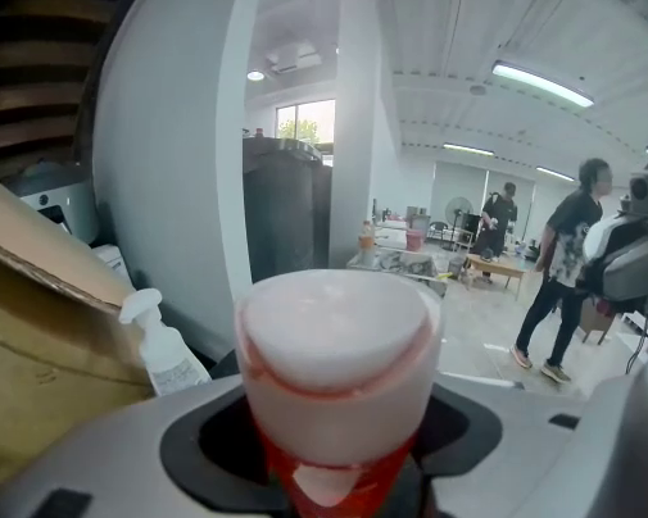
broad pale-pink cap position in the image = (334, 366)
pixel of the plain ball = Not visible
